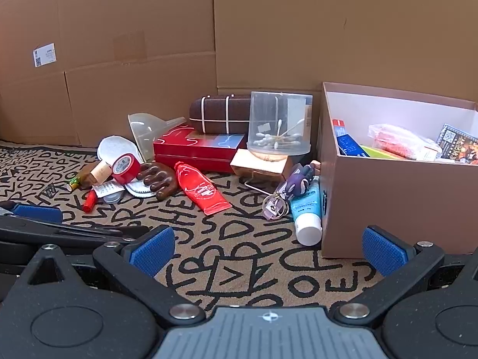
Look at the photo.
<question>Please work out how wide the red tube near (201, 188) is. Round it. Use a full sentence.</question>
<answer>The physical width of the red tube near (201, 188) comes out to 0.04 m.</answer>
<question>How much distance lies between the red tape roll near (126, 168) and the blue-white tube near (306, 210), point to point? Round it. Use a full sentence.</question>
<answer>Taking depth into account, the red tape roll and the blue-white tube near (306, 210) are 0.27 m apart.</answer>
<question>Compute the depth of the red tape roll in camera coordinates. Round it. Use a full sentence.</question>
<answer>Relative to the camera, the red tape roll sits at a depth of 0.40 m.</answer>
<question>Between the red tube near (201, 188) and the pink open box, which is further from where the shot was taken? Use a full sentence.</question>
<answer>In this photo, of the pink open box and the red tube near (201, 188), the more distant one is the red tube.</answer>
